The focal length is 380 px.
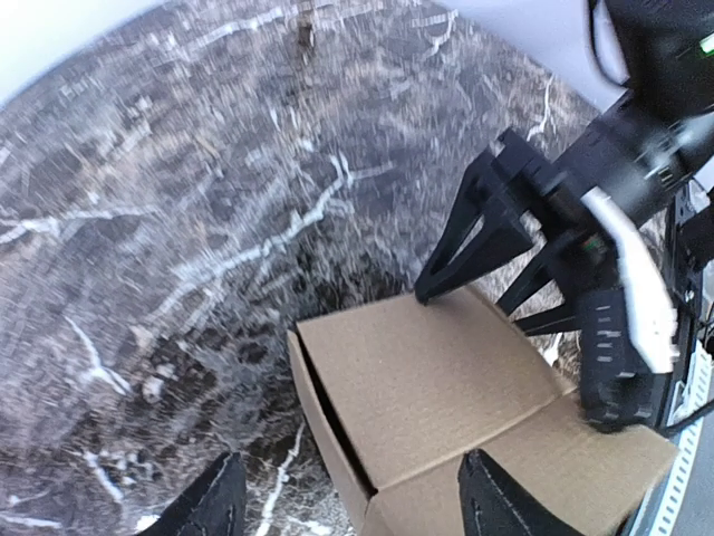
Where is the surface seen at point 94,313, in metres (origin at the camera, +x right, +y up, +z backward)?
(-0.175, -0.030, -0.223)

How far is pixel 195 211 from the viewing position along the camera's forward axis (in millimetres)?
268

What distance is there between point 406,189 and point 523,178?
0.519 ft

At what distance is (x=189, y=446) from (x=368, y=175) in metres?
0.242

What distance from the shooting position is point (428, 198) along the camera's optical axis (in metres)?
0.311

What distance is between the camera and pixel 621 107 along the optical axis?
143mm

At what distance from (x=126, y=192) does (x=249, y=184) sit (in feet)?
0.331

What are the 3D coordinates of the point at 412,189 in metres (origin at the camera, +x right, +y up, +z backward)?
(0.054, 0.067, -0.312)

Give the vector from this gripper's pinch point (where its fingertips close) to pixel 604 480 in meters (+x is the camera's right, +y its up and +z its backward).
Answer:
(0.084, -0.017, -0.002)

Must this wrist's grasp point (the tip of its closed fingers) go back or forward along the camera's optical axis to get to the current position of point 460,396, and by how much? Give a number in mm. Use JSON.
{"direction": "forward", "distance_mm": 65}

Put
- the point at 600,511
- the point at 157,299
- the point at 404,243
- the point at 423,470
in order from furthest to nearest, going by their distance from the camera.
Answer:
1. the point at 404,243
2. the point at 157,299
3. the point at 423,470
4. the point at 600,511

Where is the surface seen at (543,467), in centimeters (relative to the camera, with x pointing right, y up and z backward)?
(6.9, -7.0, -11.0)

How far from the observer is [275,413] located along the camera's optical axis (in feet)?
0.731

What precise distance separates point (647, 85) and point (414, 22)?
16.53 inches

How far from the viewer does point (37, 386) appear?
0.193m

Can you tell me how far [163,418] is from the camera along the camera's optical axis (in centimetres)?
20.8

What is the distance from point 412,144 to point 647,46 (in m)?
0.255

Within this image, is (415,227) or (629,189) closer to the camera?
(629,189)

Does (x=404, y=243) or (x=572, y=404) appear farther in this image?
(x=404, y=243)

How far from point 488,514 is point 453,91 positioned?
1.361 feet

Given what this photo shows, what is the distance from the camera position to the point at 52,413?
7.47 inches

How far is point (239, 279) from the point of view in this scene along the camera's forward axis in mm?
254

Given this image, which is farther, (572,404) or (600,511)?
(572,404)

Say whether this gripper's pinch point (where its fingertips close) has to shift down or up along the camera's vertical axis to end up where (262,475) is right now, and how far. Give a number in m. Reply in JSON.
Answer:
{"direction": "down", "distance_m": 0.070}

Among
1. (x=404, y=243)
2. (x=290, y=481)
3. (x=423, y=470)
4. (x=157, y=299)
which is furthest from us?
(x=404, y=243)

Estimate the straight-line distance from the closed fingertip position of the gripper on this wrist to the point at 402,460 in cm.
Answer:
4.9

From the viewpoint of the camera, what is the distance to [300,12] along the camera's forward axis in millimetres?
402
